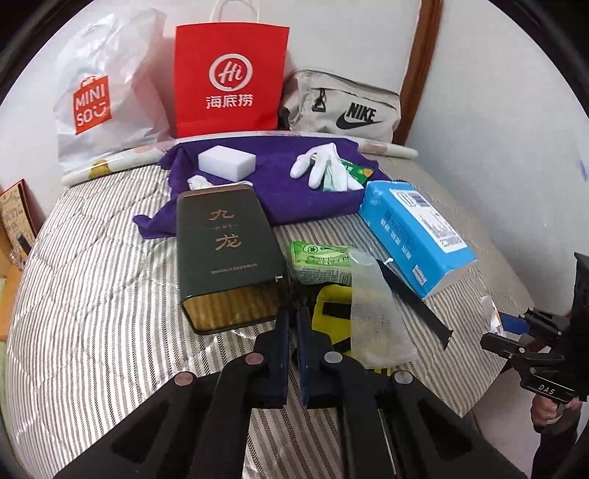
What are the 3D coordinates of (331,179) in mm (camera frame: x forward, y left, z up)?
(325, -61, 114)

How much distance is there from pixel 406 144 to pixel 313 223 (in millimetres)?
681

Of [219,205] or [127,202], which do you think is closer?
[219,205]

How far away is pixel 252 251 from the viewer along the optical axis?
159 millimetres

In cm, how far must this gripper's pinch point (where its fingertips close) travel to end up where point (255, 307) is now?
4.4

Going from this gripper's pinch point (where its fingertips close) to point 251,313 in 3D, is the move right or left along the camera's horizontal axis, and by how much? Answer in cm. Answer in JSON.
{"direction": "left", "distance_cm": 3.0}

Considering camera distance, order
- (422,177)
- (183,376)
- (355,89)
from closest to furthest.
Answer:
(183,376) → (355,89) → (422,177)

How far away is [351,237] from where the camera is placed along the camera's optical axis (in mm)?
285

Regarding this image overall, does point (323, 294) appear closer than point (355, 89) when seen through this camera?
Yes

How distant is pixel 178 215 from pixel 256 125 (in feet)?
1.20

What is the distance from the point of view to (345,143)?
1.399 ft

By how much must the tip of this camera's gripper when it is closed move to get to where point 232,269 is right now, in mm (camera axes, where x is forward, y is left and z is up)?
(16, 38, 26)

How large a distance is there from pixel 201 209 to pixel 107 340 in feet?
0.50

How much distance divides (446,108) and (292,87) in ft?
1.67

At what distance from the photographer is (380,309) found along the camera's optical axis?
7.15 inches

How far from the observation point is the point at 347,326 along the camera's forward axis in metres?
0.18

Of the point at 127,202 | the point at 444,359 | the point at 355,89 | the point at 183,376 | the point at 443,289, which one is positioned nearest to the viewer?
the point at 183,376

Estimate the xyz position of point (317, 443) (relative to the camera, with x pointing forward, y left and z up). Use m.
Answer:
(0.127, -0.020, -0.142)

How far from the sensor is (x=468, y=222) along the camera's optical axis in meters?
0.40

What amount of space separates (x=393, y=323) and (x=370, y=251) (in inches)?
4.53

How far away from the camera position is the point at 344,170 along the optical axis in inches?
12.67

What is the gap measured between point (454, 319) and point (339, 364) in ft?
0.80

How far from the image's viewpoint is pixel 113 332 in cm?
15.3

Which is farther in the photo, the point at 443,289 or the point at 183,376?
the point at 443,289

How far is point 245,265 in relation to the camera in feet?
0.49

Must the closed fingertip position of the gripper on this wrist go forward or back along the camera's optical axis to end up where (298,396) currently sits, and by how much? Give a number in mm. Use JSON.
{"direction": "forward", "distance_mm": 21}

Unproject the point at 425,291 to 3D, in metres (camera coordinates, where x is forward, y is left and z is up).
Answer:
(0.218, -0.149, -0.040)
